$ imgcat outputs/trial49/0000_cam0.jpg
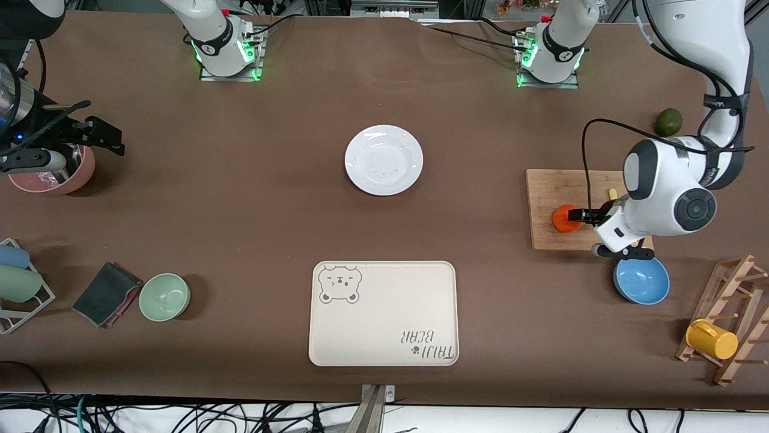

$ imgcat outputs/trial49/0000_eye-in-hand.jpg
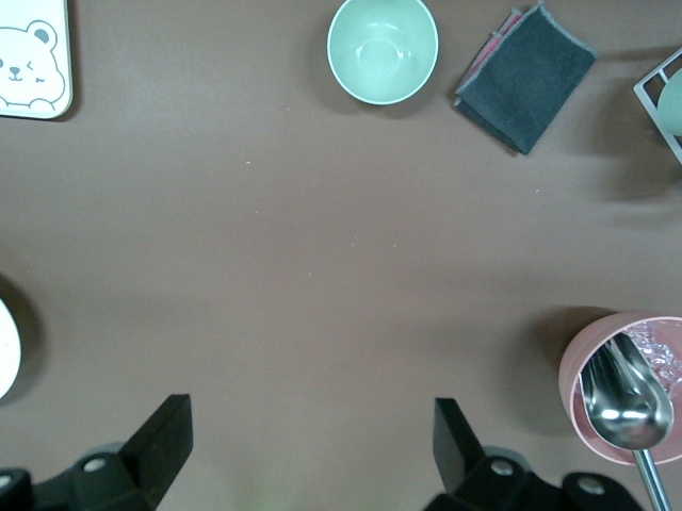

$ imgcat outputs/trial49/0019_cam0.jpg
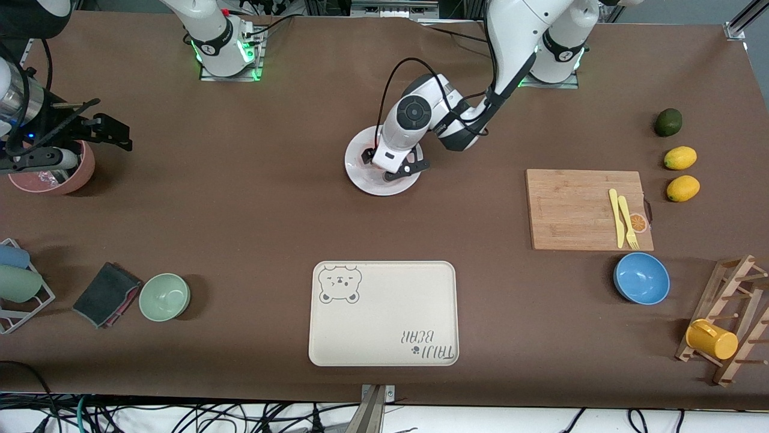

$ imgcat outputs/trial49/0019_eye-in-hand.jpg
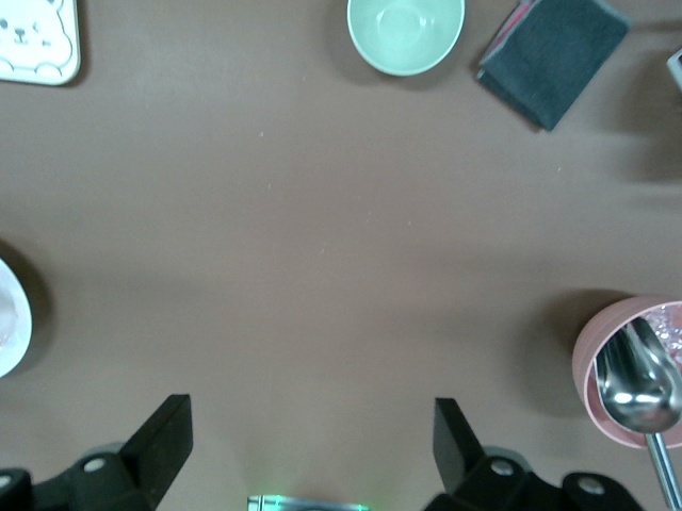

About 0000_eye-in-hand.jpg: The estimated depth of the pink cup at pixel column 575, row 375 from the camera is 49.2 centimeters.
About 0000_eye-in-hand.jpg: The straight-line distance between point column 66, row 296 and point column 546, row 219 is 64.7 centimeters.
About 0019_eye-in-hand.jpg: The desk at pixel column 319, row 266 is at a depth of 54.4 centimeters.
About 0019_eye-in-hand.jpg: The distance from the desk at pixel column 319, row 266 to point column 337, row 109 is 19.8 centimeters.
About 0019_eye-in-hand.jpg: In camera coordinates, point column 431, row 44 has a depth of 45.2 centimeters.
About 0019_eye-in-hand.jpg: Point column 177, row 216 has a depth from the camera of 52.9 centimeters.
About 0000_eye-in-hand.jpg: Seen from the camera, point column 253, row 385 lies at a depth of 58.3 centimeters.
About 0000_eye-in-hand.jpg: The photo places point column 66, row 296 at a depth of 55.5 centimeters.
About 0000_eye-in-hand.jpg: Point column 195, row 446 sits 60.3 centimeters from the camera.
